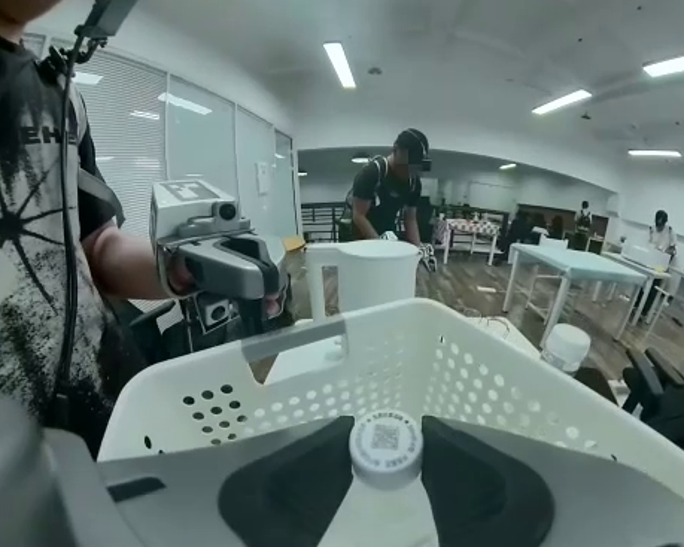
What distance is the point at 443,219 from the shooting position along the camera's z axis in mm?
3813

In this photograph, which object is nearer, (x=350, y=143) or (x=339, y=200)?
(x=350, y=143)

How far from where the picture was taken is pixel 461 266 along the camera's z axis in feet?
11.784

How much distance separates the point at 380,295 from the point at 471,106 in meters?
5.142

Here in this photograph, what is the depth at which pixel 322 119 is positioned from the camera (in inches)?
169.53

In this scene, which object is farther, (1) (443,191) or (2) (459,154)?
(1) (443,191)

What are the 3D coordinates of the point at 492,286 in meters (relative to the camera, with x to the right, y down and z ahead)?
(2.082, 0.141, 2.705)

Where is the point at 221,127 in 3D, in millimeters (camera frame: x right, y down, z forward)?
(-1416, -1671, 2346)

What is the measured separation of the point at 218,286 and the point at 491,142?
525.8cm

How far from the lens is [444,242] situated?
12.013 ft

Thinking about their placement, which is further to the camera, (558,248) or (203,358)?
(558,248)

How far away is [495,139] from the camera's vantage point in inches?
140.52

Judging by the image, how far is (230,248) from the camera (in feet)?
0.733

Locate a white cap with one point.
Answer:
(385, 446)

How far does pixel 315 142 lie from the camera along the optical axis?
4.492 m

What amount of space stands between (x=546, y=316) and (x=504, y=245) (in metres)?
2.466

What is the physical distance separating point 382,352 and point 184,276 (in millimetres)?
208

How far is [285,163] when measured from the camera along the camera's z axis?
4.198m
